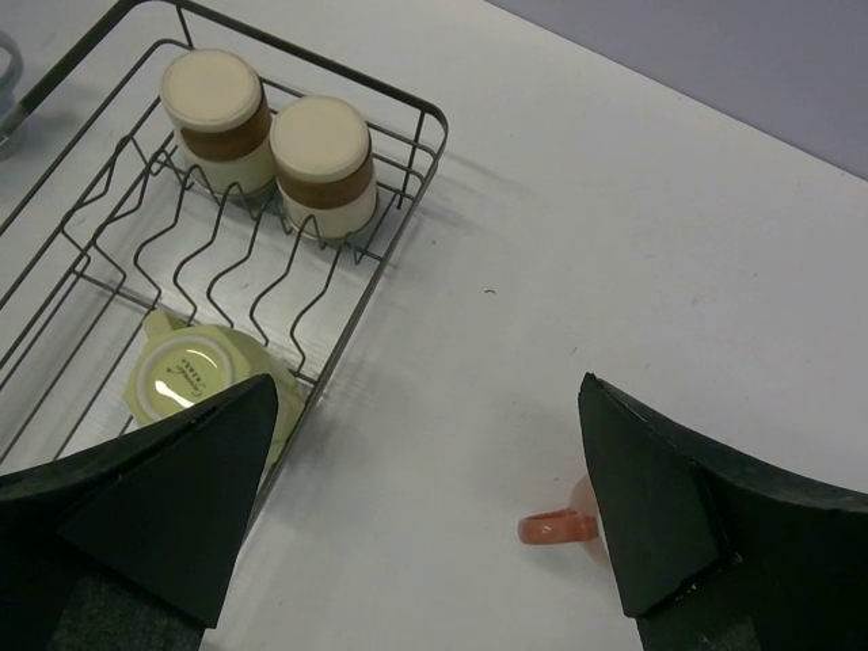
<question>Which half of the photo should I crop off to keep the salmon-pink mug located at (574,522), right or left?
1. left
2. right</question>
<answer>1</answer>
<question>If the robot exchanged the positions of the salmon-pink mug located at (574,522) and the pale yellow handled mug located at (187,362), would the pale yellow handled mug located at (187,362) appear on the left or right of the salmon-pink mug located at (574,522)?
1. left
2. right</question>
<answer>2</answer>
